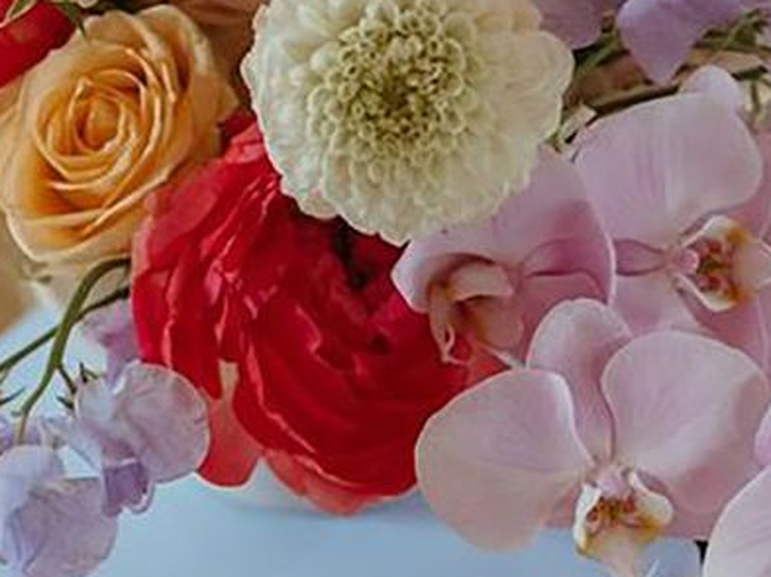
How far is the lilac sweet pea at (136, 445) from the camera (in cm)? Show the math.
Edge pixels: (101, 374), (174, 484)
Actual size ≈ 3.5 cm
Apparent size = √((174 - 101)² + (484 - 374)²) = 132 px
Focal length ≈ 2190 px
Depth = focal length × actual size / apparent size = 2190 × 3.5 / 132 = 58.1 cm
